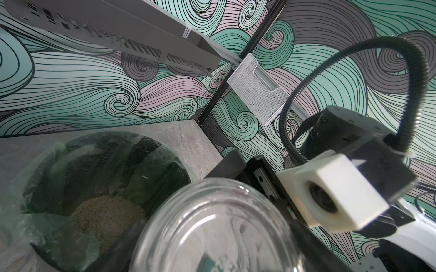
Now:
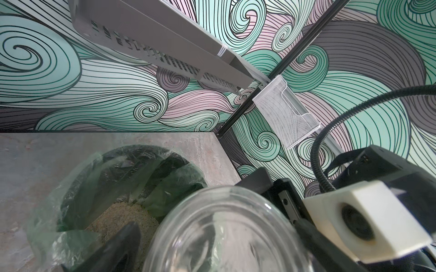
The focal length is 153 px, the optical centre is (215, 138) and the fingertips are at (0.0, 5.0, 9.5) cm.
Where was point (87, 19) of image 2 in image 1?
[23, 2]
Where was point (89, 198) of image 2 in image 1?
[59, 188]
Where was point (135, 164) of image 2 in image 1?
[105, 152]
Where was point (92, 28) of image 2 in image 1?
[31, 13]
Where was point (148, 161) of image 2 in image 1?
[118, 147]
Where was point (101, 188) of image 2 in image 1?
[71, 178]
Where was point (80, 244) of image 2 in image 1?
[49, 225]
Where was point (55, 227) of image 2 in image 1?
[20, 212]
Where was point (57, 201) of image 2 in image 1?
[18, 189]
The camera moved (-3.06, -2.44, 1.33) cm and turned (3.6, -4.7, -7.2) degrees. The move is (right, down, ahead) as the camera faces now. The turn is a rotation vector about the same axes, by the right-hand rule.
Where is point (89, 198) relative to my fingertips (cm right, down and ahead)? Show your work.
Same point in image 1: (59, 188)
Lens distortion: small
Without the rotation = (59, 188) rotated by (-3.6, 4.7, 7.2) degrees = (75, 176)
Shift in y = 176 - 198 = -22 px
Pixels from centre = 176 - 138 = 38 px
Depth = (focal length * move down - pixels from centre * move ahead) / shift = (153 * (-2.44) - 38 * 1.33) / (-22) = (-373.32 - 50.54) / (-22) = -423.86 / (-22) = 19.3 cm
Right of the camera ~ -15.9 cm
Down from the camera ~ 7.0 cm
From the fingertips = (right, down, depth) - fingertips = (-15.9, 7.0, 19.3) - (0.0, 5.0, 9.5) = (-15.9, 2.0, 9.8) cm
If I closed now, would that point be between the fingertips? no
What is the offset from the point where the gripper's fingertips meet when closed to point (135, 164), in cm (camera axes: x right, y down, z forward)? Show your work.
Same point in image 1: (105, 152)
Lens distortion: small
Without the rotation = (105, 152) rotated by (-3.6, 4.7, 7.2) degrees = (121, 148)
Shift in y = 148 - 164 = -16 px
Pixels from centre = 148 - 138 = 10 px
Depth = (focal length * move down - pixels from centre * move ahead) / shift = (153 * (-2.44) - 10 * 1.33) / (-16) = (-373.32 - 13.3) / (-16) = -386.62 / (-16) = 24.2 cm
Right of the camera ~ -12.6 cm
Down from the camera ~ 3.9 cm
From the fingertips = (right, down, depth) - fingertips = (-12.6, 3.9, 24.2) - (0.0, 5.0, 9.5) = (-12.6, -1.1, 14.7) cm
If I closed now, would that point be between the fingertips? no
